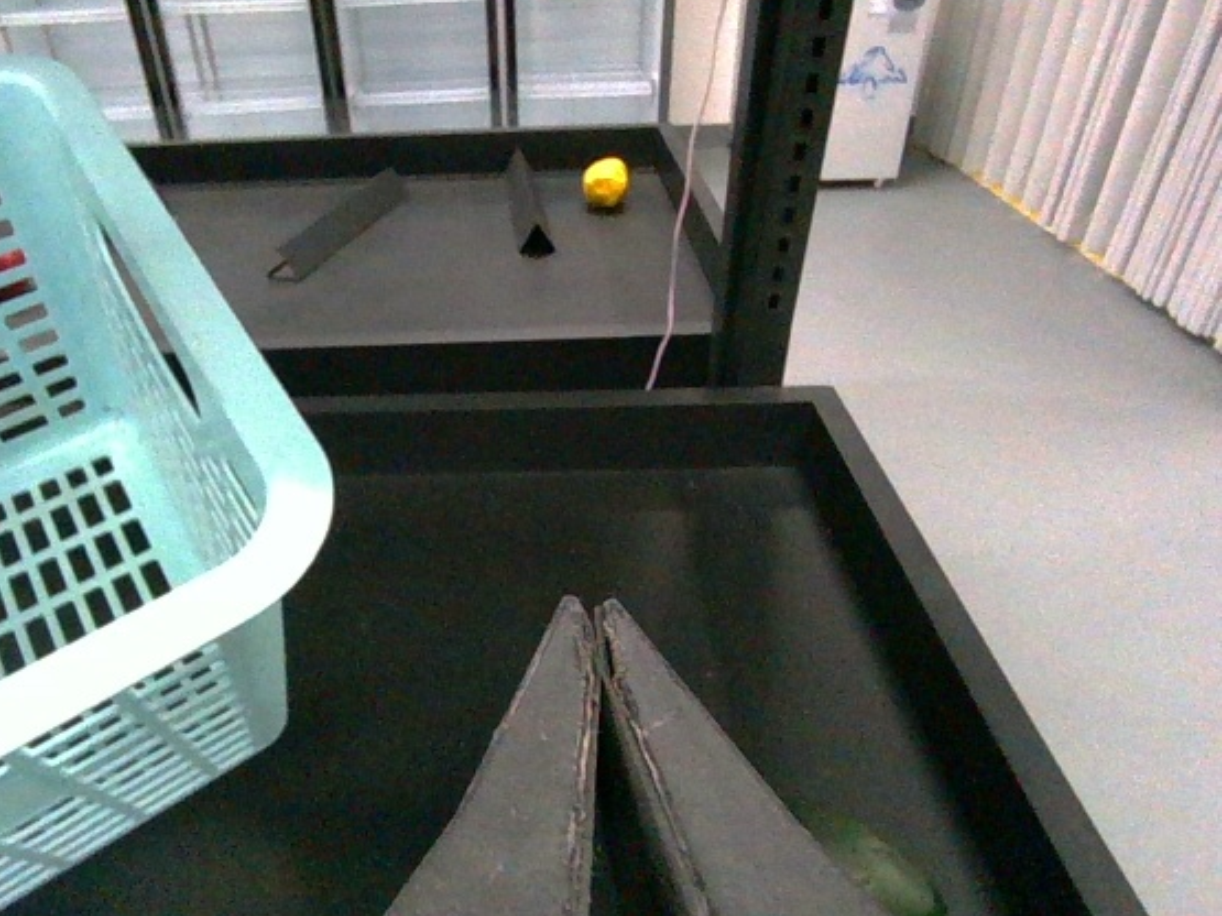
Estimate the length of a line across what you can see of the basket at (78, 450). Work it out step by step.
True span ~ 30.0 cm
Opposite edges: (73, 75), (73, 864)
Apparent span = 864 - 75 = 789 px
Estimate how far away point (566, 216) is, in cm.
126.3
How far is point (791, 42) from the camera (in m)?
0.618
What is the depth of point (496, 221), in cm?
126.8
